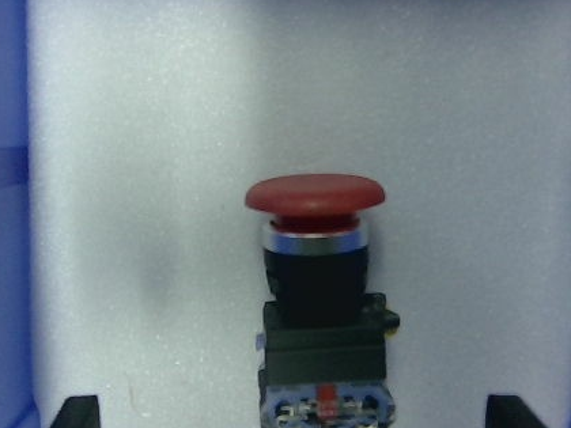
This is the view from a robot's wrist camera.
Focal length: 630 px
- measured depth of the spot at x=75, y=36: 18.7 cm
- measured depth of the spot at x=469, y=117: 19.3 cm
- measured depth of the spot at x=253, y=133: 19.3 cm
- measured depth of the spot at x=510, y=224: 19.7 cm
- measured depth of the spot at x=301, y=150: 19.4 cm
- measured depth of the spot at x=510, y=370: 20.3 cm
